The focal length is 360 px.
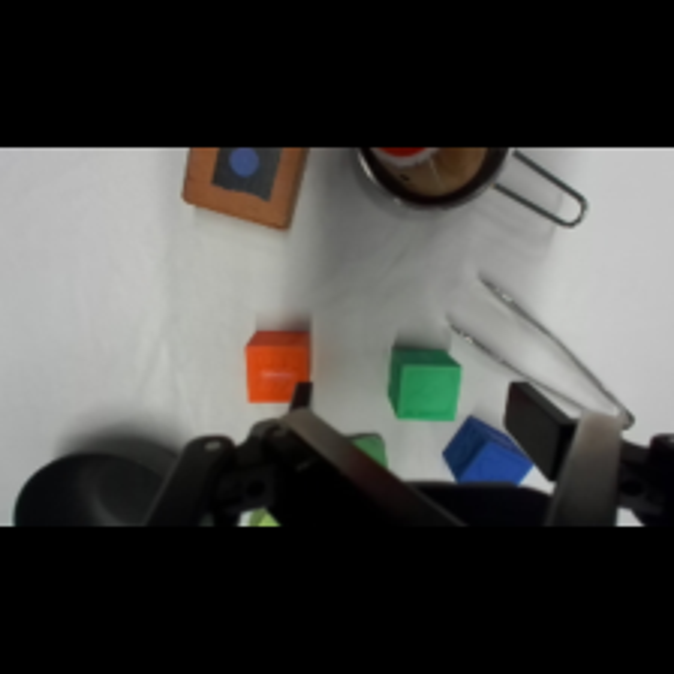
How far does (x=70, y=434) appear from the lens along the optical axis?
40.0 cm

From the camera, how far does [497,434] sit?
1.287 feet

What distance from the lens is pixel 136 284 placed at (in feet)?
1.180

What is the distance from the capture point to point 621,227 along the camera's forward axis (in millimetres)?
359

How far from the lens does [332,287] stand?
36.6cm

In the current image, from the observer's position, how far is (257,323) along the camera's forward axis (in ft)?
1.224

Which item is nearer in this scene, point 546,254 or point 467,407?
point 546,254

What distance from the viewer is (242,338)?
377mm

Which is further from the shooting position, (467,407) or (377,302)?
(467,407)

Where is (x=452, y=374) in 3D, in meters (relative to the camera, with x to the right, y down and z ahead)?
(0.106, 0.031, 0.337)

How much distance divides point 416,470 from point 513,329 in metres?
0.193

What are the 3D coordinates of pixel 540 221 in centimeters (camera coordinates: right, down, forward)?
(19.7, -11.8, 35.5)

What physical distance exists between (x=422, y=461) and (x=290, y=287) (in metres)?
0.249

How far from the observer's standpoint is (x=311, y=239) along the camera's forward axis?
353 millimetres

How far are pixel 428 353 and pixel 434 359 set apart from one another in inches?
0.71

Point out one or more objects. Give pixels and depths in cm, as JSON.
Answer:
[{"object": "blue block", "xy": [485, 452], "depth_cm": 36.0}, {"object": "red block", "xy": [278, 365], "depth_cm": 33.1}, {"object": "green block", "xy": [422, 380], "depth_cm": 33.7}]

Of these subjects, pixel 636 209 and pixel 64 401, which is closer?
pixel 636 209

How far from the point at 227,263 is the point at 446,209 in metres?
0.212
